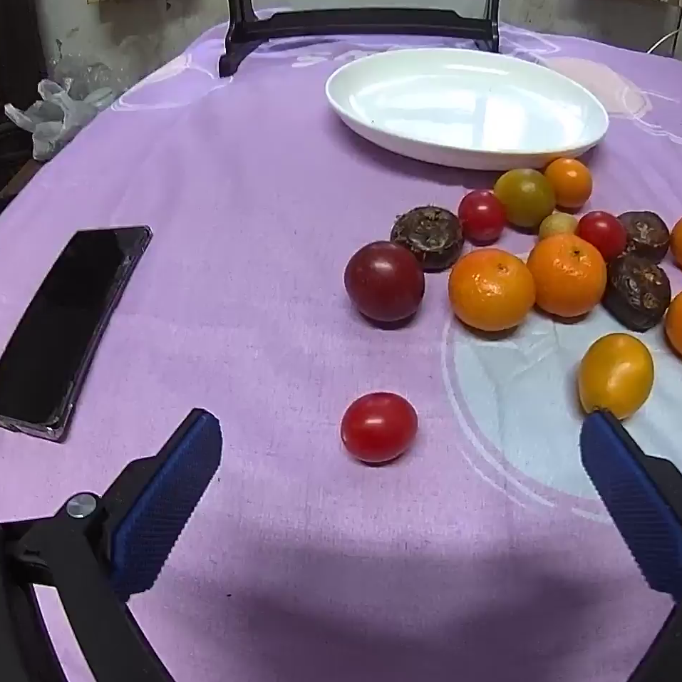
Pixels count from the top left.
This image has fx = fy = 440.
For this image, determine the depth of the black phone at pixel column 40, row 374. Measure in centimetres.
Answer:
17.8 centimetres
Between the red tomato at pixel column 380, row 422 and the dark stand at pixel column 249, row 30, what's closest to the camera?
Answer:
the red tomato
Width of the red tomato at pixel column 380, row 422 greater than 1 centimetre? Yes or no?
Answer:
yes
